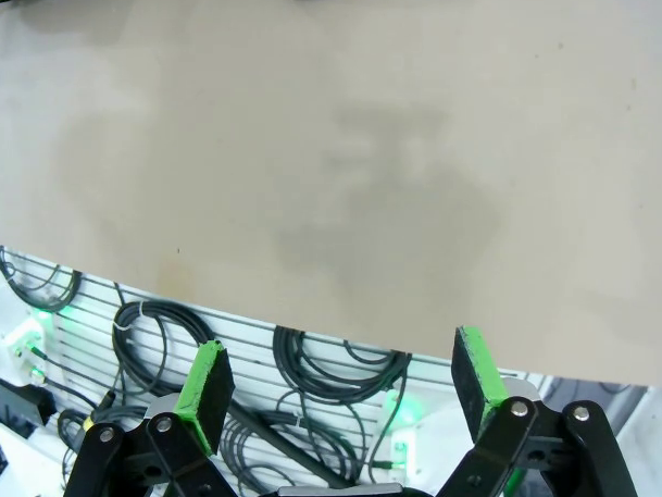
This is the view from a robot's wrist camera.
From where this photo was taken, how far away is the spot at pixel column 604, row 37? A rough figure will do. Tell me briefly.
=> Estimated at 10 inches.
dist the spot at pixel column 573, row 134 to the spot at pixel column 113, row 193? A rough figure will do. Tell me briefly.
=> Roughly 17 inches in a straight line.
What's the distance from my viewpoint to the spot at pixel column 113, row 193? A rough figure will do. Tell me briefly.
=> Roughly 14 inches.
